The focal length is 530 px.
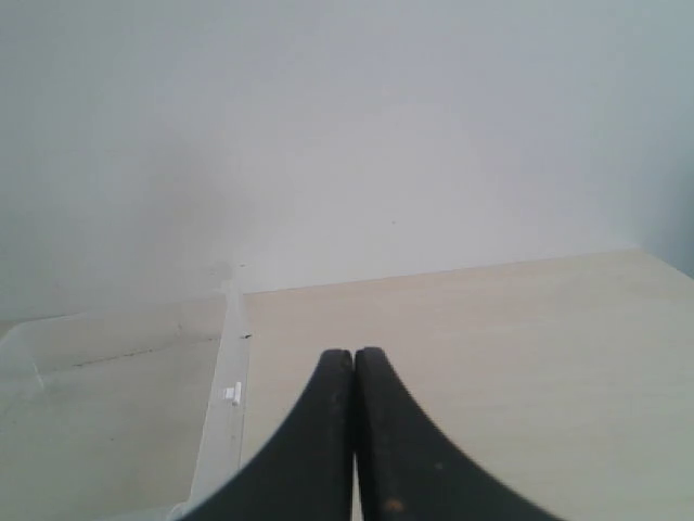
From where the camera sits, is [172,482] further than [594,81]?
No

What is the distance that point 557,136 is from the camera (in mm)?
625

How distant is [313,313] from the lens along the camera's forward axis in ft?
2.114

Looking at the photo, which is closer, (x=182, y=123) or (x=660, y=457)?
(x=660, y=457)

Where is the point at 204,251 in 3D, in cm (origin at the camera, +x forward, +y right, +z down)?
(66.7, -17.6, 1.5)

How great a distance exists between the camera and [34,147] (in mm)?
595

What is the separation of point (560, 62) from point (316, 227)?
332mm

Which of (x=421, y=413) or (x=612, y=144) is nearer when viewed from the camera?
(x=421, y=413)

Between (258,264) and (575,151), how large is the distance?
0.408 metres

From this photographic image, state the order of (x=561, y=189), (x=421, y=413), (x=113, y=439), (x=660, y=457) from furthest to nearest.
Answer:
1. (x=561, y=189)
2. (x=113, y=439)
3. (x=660, y=457)
4. (x=421, y=413)

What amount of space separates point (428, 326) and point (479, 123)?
238 millimetres

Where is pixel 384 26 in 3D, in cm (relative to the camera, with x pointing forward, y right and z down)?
(55.8, 4.1, -22.1)

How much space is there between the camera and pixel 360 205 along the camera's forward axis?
0.651 metres

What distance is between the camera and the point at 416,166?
0.632 meters

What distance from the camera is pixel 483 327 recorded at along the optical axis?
577mm

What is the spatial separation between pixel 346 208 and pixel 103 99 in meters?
0.293

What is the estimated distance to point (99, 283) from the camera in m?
0.677

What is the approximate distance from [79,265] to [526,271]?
56.2 centimetres

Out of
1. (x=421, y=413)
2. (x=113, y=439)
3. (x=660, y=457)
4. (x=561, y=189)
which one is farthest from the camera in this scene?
(x=561, y=189)

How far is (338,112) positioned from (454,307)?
260mm

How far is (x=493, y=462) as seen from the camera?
399mm

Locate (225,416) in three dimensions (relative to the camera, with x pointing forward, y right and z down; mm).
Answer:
(406, -91, 134)

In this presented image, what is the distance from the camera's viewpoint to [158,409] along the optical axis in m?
0.499
